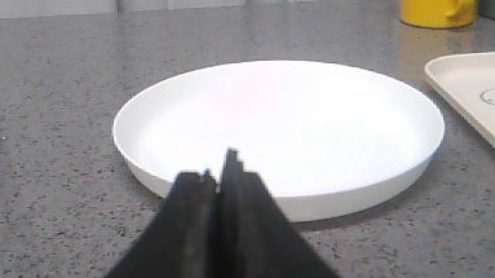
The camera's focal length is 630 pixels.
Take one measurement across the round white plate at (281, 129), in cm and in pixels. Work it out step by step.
Actual size ≈ 17.0 cm
Edge pixels: (114, 141), (442, 141)
Apparent size = 442 - 114 = 328 px
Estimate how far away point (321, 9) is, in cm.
67.4
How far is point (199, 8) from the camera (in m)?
0.71
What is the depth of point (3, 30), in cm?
65.6
